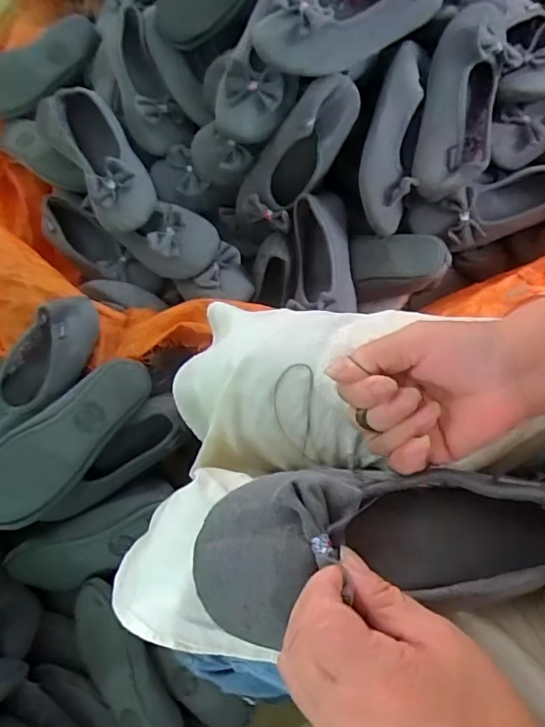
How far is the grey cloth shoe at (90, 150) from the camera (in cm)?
77.7
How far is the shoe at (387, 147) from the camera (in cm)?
65.4
